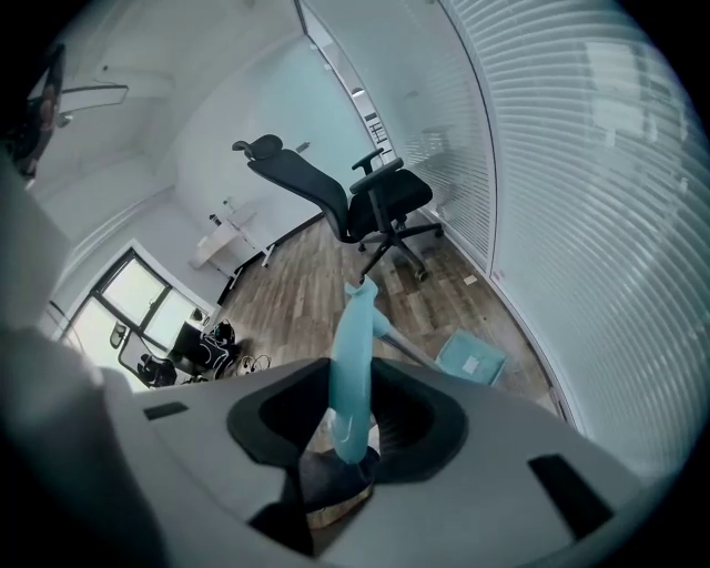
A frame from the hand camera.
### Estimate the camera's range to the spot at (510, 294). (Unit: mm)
~582 millimeters.

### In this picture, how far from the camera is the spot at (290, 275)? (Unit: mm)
~1790 millimeters.

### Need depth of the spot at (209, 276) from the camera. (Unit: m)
~2.344 meters.

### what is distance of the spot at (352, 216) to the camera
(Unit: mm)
~958 millimeters.

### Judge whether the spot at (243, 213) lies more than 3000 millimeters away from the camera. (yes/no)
No.

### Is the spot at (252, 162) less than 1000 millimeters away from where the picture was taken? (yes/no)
Yes.

